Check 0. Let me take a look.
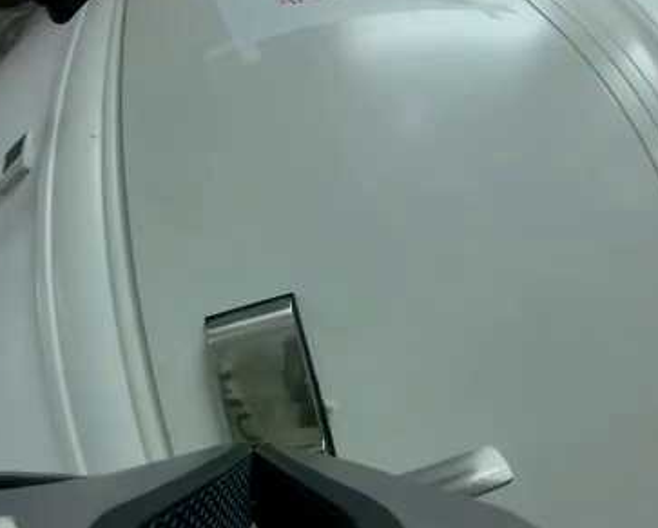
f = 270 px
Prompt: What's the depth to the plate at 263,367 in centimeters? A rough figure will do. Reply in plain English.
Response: Depth: 17 cm.

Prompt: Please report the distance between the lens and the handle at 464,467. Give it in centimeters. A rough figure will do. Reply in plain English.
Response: Approximately 11 cm.

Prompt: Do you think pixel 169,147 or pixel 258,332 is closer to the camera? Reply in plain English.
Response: Looks like pixel 258,332.

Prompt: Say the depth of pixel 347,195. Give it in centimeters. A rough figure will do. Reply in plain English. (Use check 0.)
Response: It's 21 cm away.

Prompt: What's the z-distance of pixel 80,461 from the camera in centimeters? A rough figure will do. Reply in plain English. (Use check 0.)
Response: About 13 cm from the camera.

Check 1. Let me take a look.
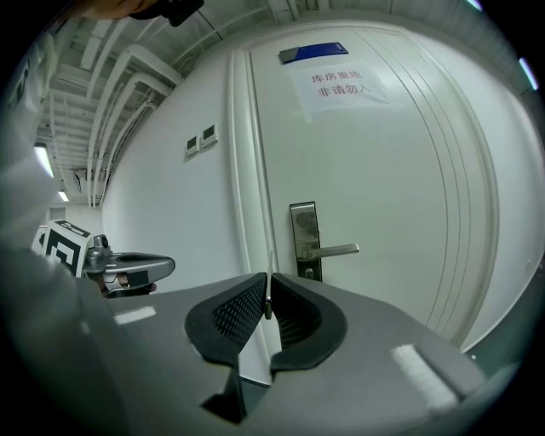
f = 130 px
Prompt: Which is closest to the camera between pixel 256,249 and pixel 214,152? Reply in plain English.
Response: Pixel 256,249 sits closer.

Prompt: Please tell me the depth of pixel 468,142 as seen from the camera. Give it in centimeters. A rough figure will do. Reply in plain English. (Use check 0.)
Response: 22 cm from the camera.

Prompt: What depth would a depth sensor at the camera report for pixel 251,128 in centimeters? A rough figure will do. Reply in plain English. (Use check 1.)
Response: Roughly 39 cm from the viewpoint.

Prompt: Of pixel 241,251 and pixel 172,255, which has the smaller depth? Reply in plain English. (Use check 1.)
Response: Pixel 241,251 is nearer.

